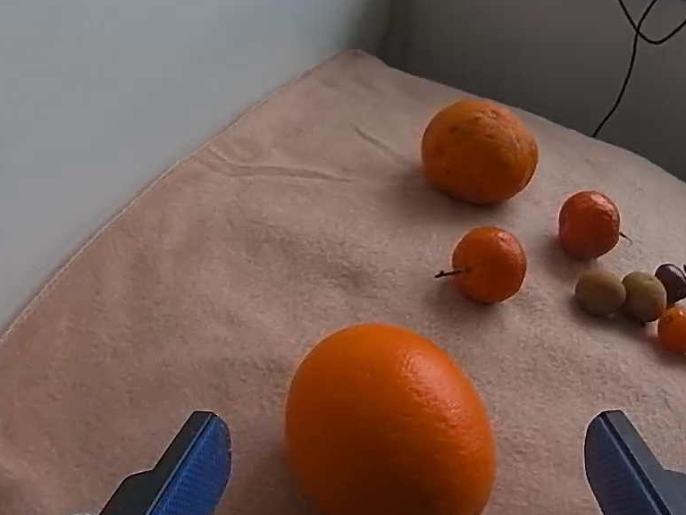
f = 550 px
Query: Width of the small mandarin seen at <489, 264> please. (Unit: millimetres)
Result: 38 mm
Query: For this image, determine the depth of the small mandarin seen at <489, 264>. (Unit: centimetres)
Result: 25.8 cm
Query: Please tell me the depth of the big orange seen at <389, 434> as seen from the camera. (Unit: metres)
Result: 0.144 m
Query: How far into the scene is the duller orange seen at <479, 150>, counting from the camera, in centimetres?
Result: 31.2 cm
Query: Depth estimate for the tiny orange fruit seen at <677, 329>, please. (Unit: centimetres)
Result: 27.2 cm
